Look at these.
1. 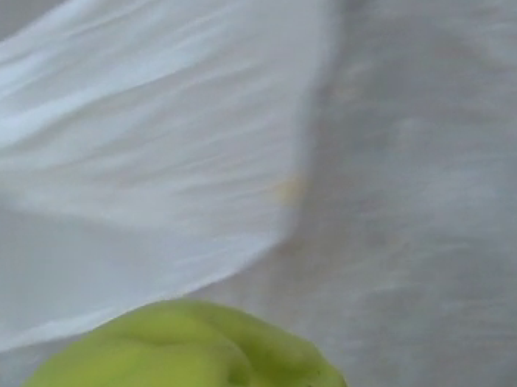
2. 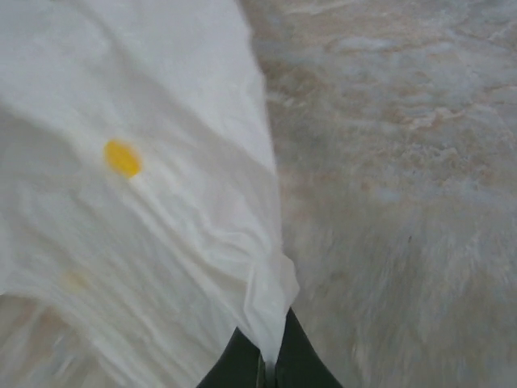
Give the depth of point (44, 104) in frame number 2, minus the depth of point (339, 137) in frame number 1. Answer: -8.1 centimeters
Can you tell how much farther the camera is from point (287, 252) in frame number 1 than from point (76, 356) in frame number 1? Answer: 15.4 centimeters
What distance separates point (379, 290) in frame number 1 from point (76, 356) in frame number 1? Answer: 15.7 centimeters
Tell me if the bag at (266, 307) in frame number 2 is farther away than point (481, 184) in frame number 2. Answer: No
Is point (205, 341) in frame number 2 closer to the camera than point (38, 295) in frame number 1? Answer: Yes
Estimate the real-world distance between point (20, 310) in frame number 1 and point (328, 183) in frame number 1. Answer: 13.9 centimeters
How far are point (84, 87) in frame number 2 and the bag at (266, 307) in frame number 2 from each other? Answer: 16.3 centimeters
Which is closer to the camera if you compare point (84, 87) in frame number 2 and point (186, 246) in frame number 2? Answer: Point (186, 246) in frame number 2
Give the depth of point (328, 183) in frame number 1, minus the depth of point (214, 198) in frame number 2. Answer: 8.5 centimeters
